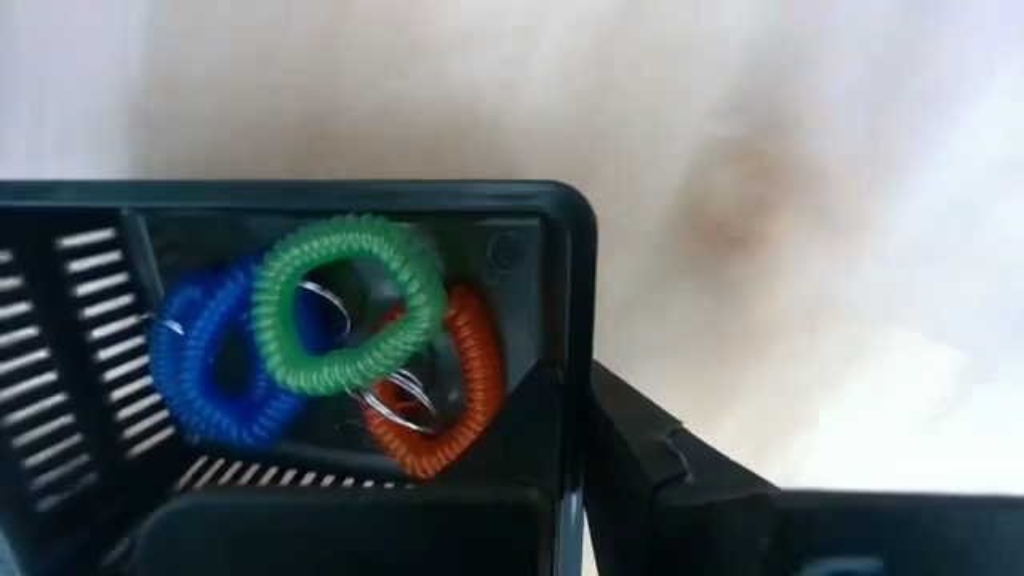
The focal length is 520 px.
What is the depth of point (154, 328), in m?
0.154
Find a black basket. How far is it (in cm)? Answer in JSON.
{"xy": [101, 239], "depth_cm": 15.4}
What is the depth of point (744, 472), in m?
0.062
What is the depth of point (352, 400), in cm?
16.6
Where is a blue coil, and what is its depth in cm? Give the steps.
Position in the image: (244, 421)
Edges: (191, 275), (247, 447)
Size in pixels = √((247 − 191)² + (447 − 275)²) = 181 px
True size ≈ 5.4 cm
Distance = focal length × true size / size in pixels = 520 × 5.4 / 181 = 15.5 cm
